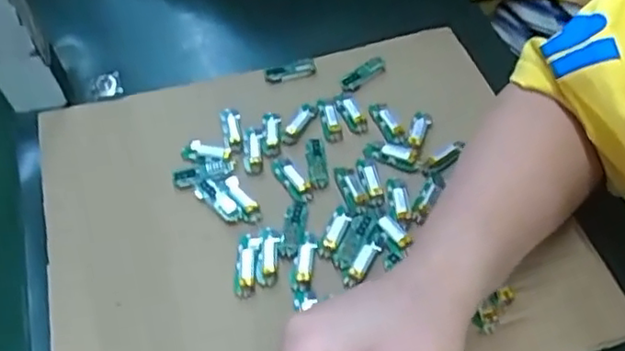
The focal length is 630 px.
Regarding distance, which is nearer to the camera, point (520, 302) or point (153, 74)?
point (520, 302)

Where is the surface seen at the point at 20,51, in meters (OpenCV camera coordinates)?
(-0.211, -0.089, 0.455)

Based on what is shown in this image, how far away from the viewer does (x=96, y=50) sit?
1.794 ft

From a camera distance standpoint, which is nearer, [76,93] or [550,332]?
[550,332]

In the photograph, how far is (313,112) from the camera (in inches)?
19.25

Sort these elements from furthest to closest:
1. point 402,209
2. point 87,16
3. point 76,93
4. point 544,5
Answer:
1. point 544,5
2. point 87,16
3. point 76,93
4. point 402,209

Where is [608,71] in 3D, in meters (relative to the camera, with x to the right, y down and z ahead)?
(0.155, -0.055, 0.330)

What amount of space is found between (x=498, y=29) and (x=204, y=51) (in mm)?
340

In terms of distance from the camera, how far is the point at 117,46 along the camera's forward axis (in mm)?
554

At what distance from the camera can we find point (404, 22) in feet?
2.094

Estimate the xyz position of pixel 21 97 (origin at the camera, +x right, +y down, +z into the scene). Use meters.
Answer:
(-0.224, -0.060, 0.484)

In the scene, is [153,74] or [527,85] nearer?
[527,85]

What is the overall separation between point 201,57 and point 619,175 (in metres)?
0.345

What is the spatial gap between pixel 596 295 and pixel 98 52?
43.2 cm

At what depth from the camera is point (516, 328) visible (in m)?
0.387

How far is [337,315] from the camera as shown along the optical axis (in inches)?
10.52

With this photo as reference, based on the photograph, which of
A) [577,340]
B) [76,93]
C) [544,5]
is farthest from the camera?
[544,5]

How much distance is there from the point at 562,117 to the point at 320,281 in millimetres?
178

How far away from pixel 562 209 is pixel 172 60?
1.127ft

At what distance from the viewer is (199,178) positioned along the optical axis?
0.450 metres

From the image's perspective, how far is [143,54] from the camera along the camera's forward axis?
550 millimetres

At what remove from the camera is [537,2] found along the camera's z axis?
669mm

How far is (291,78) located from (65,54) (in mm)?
193
